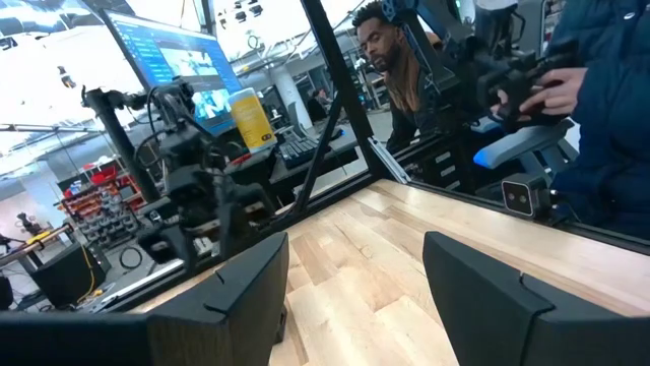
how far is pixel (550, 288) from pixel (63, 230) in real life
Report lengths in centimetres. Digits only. 512.8
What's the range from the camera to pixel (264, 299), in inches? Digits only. 3.1
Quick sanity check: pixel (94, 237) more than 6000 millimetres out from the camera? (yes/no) no
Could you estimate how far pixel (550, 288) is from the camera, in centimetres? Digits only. 6.7
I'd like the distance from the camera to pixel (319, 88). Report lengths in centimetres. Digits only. 417.8
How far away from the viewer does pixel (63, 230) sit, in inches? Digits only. 156.5
